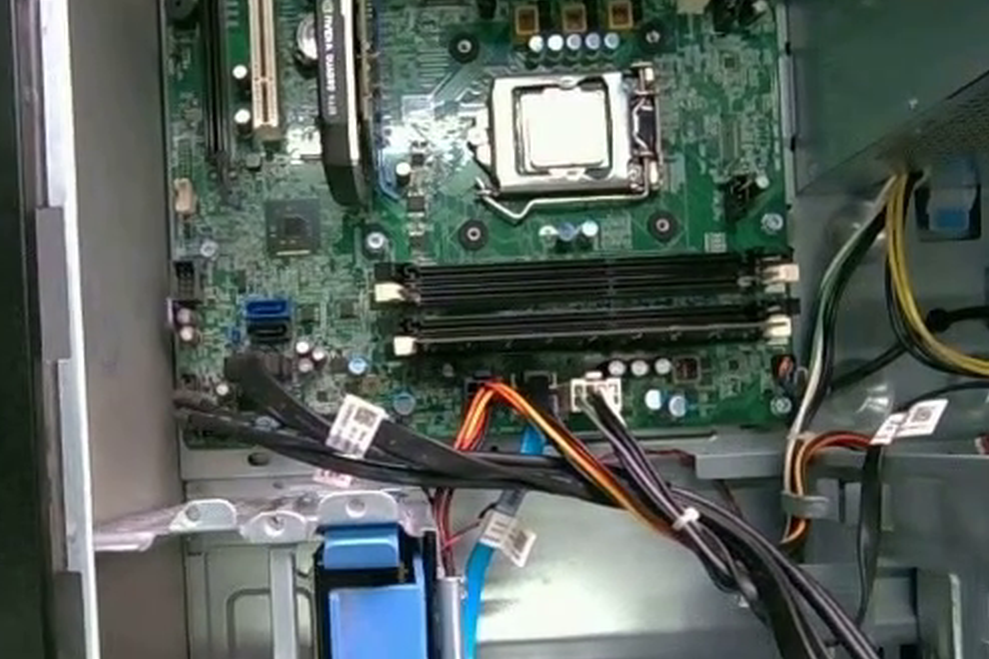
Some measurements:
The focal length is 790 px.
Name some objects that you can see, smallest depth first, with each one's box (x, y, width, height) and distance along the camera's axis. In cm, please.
blue plastic latch: [322, 525, 78, 46], 17.1 cm
silver metal panel: [94, 483, 338, 70], 17.5 cm
black RAM module: [374, 252, 409, 60], 30.4 cm

